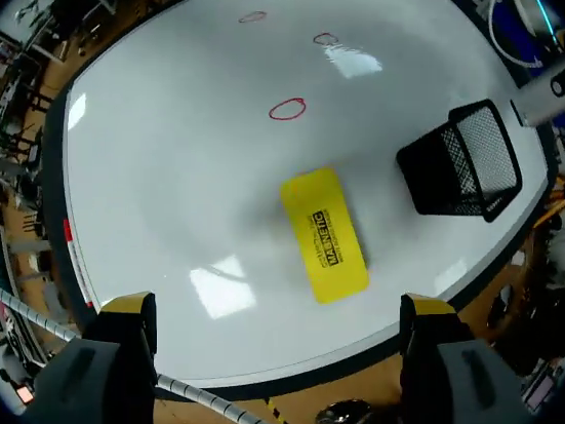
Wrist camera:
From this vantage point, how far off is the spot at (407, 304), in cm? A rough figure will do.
8 cm
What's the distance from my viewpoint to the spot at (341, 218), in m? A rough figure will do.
0.17 m
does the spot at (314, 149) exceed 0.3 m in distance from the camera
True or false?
false
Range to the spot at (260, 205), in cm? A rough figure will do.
20 cm
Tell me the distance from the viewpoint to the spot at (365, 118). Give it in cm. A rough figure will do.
20 cm
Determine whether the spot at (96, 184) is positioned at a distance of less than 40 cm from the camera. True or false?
true
